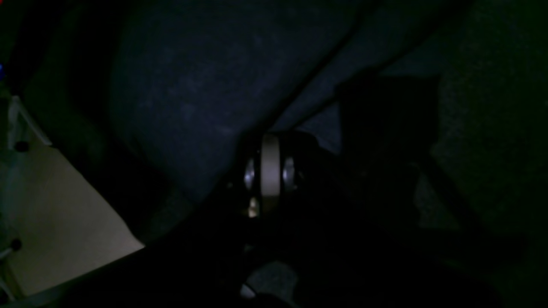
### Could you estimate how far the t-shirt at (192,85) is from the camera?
14.5 centimeters

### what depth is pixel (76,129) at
17.7 centimeters

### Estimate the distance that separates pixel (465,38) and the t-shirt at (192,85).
14.5 centimeters

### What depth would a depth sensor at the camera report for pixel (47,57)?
18.4 centimeters

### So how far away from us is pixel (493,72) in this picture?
10.3 centimeters

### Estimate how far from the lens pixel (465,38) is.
10.8 centimeters

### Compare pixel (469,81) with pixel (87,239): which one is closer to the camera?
pixel (469,81)

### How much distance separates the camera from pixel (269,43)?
13.1 centimeters

